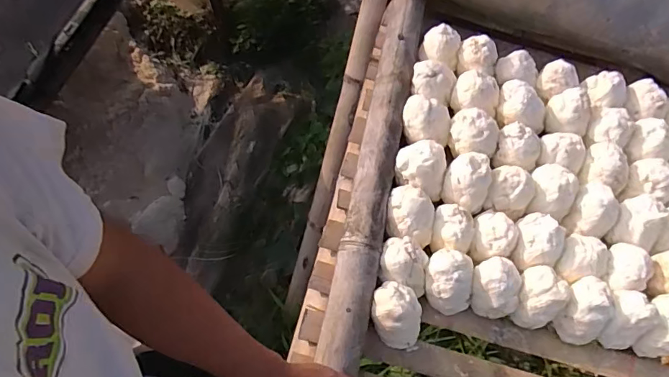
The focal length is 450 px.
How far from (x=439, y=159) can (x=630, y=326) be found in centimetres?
34.5

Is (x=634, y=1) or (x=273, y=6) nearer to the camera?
(x=634, y=1)

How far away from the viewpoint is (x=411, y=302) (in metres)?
0.599

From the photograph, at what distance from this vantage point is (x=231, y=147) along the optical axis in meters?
1.501

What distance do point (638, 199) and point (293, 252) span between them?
0.893 metres

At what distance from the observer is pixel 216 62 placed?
1572 mm

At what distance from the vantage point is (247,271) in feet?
4.449

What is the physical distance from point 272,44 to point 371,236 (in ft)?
3.558

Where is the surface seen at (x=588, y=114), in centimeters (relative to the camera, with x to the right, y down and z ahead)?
(40.5, -11.7, 72.0)

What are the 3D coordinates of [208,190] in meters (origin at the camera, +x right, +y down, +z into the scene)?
(-0.412, 0.006, 1.486)

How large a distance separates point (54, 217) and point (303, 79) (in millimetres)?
1360

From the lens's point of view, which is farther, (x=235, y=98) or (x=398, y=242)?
(x=235, y=98)

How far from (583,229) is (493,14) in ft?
1.269

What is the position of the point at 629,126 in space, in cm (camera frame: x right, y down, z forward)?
(45.9, -9.7, 70.4)

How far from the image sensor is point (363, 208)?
0.631m

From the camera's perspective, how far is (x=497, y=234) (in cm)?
64.2

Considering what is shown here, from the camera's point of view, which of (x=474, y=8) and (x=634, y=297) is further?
(x=474, y=8)

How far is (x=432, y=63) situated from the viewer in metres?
0.717

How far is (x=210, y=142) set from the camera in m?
1.505

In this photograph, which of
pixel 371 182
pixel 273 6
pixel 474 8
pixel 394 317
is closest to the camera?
pixel 394 317

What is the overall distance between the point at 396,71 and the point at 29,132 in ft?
1.716

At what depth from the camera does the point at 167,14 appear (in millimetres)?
1554

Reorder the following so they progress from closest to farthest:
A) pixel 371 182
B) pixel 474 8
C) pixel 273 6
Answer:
pixel 371 182
pixel 474 8
pixel 273 6
